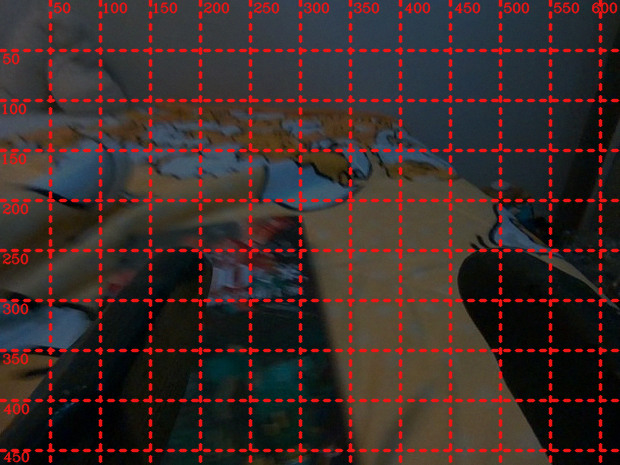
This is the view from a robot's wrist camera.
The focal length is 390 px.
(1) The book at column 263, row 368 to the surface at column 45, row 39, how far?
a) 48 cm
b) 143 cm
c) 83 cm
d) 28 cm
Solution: b) 143 cm
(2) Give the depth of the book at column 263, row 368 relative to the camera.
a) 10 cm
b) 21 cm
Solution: b) 21 cm
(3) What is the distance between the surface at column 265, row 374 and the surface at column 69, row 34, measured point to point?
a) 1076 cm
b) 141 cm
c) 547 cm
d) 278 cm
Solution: b) 141 cm
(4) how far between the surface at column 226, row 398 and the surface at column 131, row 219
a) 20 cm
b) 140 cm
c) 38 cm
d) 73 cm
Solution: a) 20 cm
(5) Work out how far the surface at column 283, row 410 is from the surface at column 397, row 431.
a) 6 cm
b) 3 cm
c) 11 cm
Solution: a) 6 cm
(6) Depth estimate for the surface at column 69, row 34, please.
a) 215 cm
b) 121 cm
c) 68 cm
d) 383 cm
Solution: b) 121 cm
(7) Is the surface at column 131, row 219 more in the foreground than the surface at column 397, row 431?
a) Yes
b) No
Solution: b) No
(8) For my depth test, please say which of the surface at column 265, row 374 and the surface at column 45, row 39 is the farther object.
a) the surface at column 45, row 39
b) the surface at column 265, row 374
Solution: a) the surface at column 45, row 39
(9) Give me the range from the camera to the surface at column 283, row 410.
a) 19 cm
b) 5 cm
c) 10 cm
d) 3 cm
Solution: a) 19 cm
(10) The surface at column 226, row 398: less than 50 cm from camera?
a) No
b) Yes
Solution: b) Yes
